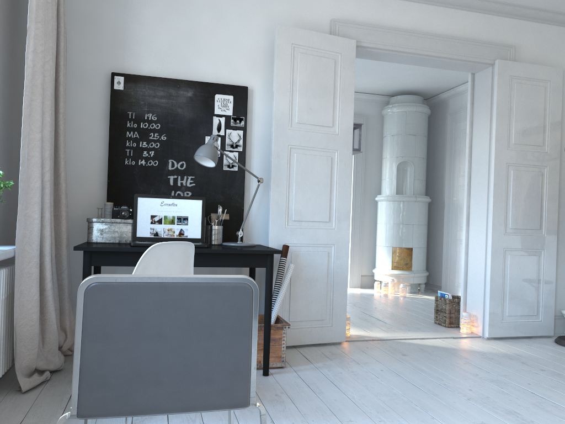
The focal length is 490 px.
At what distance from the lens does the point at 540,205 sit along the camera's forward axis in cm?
422

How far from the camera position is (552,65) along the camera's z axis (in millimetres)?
4329

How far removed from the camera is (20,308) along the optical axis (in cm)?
251

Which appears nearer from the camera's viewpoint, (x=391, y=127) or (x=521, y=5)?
(x=521, y=5)

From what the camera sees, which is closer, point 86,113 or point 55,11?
point 55,11

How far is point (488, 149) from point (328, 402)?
272cm

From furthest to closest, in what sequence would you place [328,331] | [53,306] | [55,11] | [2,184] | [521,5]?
[521,5]
[328,331]
[55,11]
[53,306]
[2,184]

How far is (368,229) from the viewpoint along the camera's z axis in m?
7.18

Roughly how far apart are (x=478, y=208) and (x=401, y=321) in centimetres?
131

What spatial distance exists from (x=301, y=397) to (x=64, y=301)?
1569mm

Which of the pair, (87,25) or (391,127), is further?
(391,127)

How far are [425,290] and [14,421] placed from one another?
5.89 metres

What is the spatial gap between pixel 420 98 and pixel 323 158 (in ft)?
12.4

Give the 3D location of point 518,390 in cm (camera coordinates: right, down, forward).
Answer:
(138, 99, 285)

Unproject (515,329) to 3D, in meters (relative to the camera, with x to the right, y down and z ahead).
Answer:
(1.98, 0.92, 4.16)

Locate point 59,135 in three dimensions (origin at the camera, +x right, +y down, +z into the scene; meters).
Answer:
(-1.37, -0.53, 3.01)

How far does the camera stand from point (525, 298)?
418 cm

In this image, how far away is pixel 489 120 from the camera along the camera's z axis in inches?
165

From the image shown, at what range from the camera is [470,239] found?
4377 mm

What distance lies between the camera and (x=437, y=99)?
7041 mm

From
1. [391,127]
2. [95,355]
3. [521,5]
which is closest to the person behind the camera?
[95,355]

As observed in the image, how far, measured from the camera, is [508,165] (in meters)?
4.13

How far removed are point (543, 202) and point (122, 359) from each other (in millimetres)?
4069
